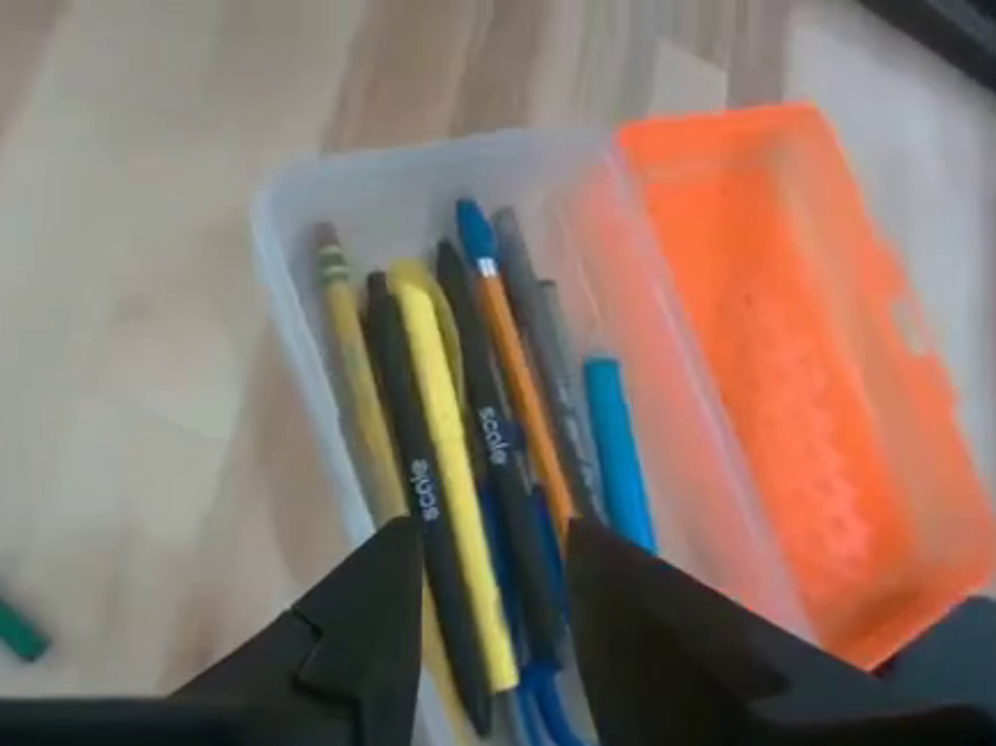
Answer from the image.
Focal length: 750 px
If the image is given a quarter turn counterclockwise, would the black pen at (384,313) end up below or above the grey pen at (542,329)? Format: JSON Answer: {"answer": "below"}
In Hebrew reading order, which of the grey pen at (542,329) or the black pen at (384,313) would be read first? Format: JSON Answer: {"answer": "the grey pen"}
